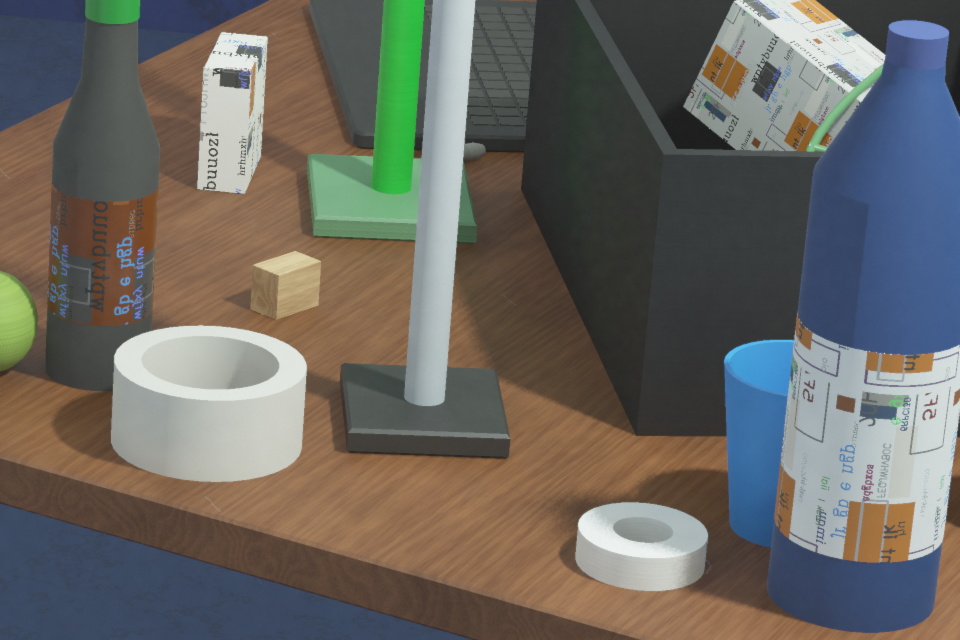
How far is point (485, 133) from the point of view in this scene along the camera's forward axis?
105.58 inches

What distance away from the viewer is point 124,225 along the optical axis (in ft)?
7.293

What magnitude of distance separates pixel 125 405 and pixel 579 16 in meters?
0.436

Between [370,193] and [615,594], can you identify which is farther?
[370,193]

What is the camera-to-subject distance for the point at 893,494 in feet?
6.603

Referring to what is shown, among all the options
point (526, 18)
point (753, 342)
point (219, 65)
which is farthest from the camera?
point (526, 18)

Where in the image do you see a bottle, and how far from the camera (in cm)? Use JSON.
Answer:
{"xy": [875, 357], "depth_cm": 198.4}

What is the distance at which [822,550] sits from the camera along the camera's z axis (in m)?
2.030

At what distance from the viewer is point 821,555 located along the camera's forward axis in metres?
2.031

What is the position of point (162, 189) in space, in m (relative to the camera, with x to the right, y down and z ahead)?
(-0.205, -0.084, 2.569)

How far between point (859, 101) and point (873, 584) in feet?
1.567

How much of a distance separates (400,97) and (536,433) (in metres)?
0.355

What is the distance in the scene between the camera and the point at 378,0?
9.647 ft

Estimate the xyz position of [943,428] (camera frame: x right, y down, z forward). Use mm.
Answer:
(235, 55, 2014)

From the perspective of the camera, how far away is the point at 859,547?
6.636ft

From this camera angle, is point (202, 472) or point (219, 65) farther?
point (219, 65)

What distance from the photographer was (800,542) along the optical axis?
2.038 meters

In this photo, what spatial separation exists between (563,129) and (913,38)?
549 mm
